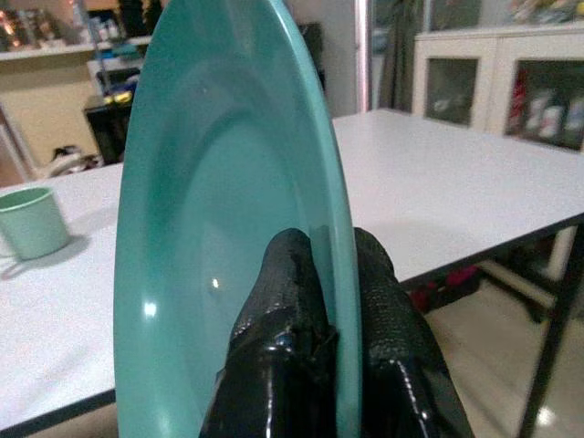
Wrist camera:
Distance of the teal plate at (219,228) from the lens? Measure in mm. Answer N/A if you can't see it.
157 millimetres
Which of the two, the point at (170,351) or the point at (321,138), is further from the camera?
the point at (170,351)
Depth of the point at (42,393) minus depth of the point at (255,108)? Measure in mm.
175 millimetres
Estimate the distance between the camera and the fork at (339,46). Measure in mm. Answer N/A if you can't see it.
N/A
